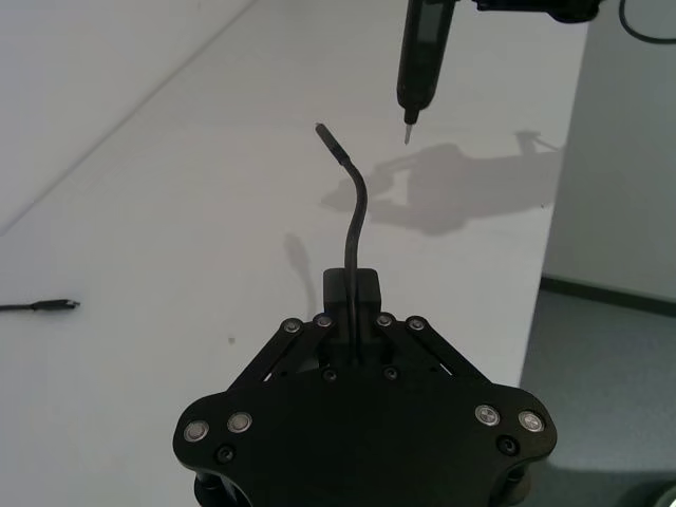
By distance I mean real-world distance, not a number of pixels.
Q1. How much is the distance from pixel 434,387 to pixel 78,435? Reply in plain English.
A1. That's roughly 10.9 inches.

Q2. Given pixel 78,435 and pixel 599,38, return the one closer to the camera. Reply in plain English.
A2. Pixel 78,435, I think.

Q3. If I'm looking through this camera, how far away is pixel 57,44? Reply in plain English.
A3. I'd estimate 18.7 inches.

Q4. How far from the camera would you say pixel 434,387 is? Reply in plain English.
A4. Its depth is about 4.3 inches.

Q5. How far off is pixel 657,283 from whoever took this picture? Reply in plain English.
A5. 36.2 inches, roughly.

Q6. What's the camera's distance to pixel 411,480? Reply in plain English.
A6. Approximately 3.4 inches.

